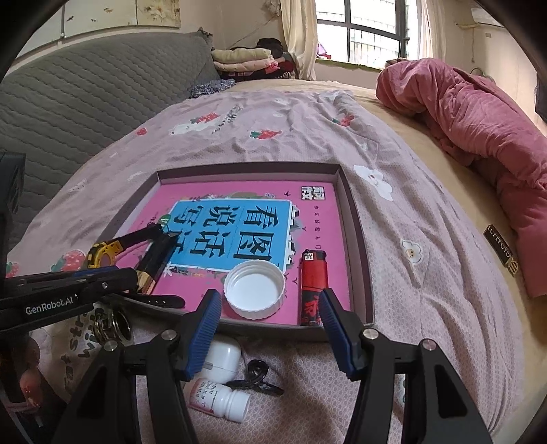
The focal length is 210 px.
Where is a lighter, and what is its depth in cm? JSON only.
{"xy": [313, 283], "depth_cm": 16.4}
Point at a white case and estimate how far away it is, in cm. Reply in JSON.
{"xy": [222, 359], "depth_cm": 13.5}
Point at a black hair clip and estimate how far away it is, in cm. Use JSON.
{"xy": [256, 376], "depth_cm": 12.7}
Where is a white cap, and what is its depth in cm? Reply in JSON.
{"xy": [255, 290], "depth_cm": 16.9}
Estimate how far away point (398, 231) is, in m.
0.216
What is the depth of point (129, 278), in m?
0.139
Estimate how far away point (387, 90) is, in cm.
62.2
